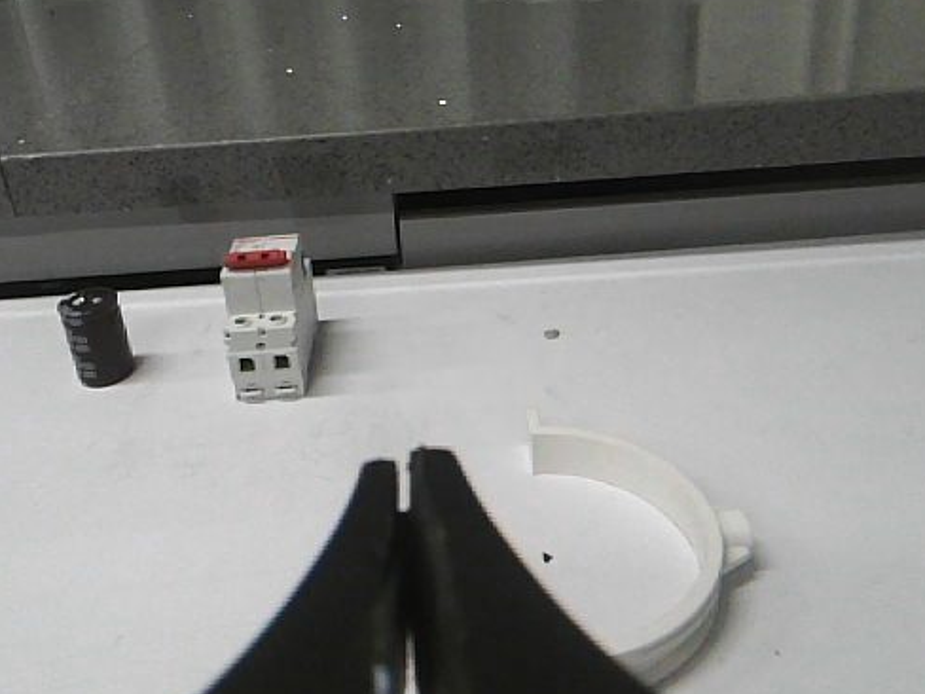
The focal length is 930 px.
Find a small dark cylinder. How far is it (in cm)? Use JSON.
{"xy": [91, 317], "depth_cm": 48.1}
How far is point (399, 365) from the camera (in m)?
0.49
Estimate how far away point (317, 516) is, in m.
0.39
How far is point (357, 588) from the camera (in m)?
0.08
